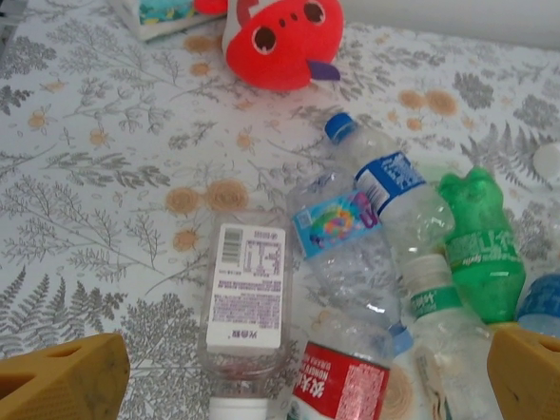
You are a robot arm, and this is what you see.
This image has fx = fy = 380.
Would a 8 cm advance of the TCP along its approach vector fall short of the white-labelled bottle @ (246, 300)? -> Yes.
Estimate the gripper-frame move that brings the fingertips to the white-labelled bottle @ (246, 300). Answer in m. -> Shift 0.04 m left, 0.11 m down and 0.15 m forward.
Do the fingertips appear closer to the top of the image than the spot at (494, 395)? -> Yes.
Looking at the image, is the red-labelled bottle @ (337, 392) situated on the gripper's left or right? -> That's right.
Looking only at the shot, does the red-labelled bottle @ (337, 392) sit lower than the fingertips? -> Yes.
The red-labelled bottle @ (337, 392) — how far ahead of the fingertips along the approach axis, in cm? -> Something like 9 cm.
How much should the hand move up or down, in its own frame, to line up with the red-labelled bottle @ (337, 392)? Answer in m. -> The TCP, moving up or down in gripper coordinates to center on the red-labelled bottle @ (337, 392), needs to go 0.13 m down.
